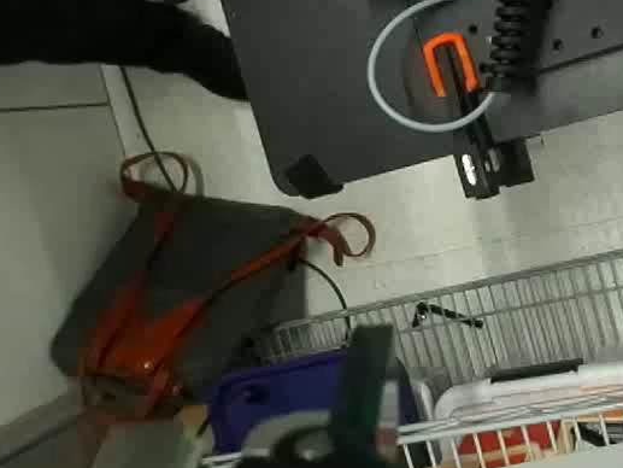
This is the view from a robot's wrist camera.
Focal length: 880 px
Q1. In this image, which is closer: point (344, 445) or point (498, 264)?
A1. Point (344, 445).

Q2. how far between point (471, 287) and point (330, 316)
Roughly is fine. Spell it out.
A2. Twenty-six centimetres.

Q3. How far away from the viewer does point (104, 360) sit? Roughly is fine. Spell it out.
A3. One hundred forty-three centimetres.

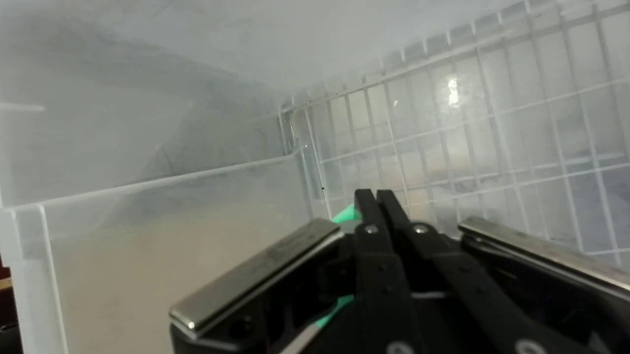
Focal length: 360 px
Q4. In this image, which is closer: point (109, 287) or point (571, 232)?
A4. Point (109, 287).

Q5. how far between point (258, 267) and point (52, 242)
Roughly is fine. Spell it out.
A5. Fourteen centimetres.

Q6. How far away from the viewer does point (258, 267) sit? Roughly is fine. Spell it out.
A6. Eleven centimetres.

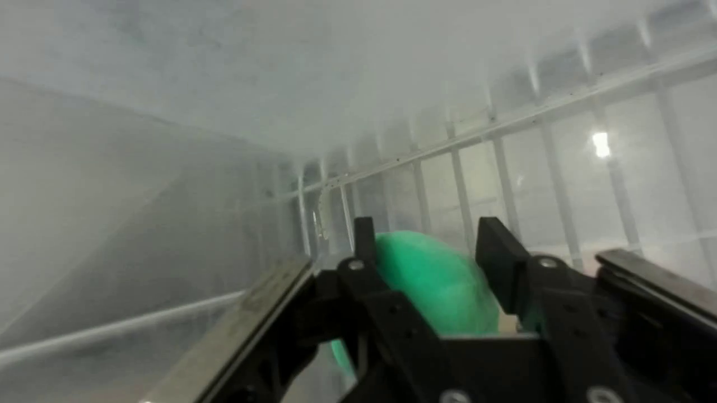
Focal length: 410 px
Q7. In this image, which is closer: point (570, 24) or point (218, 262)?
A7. Point (570, 24).

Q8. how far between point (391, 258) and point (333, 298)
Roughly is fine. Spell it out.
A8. Four centimetres.

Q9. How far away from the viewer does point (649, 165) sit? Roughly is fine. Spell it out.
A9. Fifteen centimetres.

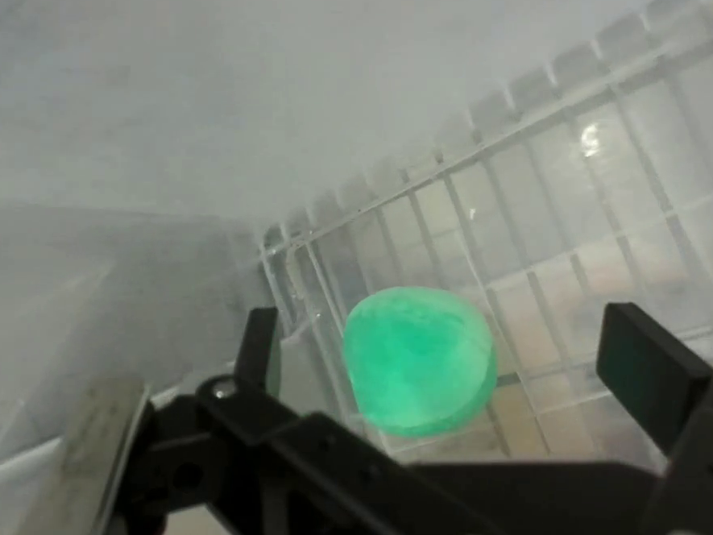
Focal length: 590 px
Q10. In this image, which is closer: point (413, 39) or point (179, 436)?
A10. Point (179, 436).

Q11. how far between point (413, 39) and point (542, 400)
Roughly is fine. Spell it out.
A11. Seventeen centimetres.

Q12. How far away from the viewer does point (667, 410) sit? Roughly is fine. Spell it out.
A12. Thirteen centimetres.

